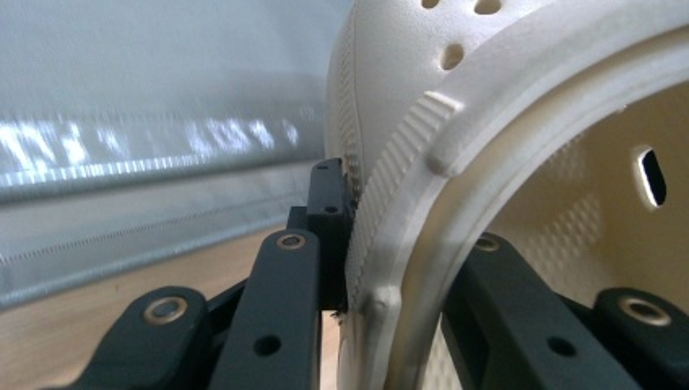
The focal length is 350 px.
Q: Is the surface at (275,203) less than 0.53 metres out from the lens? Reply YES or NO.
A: YES
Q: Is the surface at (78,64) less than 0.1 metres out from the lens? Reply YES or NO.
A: NO
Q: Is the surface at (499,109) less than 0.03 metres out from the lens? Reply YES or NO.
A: NO
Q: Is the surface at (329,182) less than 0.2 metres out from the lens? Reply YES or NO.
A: YES
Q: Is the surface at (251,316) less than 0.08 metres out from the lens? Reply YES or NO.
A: YES
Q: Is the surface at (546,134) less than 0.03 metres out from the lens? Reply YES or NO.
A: NO
